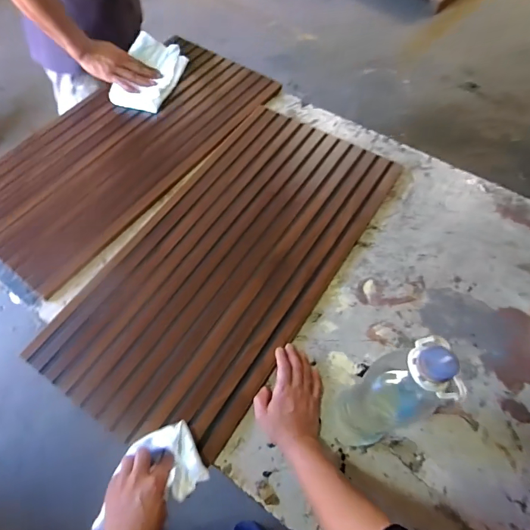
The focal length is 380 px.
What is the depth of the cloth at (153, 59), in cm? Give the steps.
Edges: (174, 43), (139, 111)
Physical span ≈ 19.2 cm
Apparent span = √((174 − 139)² + (111 − 43)²) = 76 px
Depth = focal length × physical span / apparent span = 380 × 19.2 / 76 = 96.0 cm
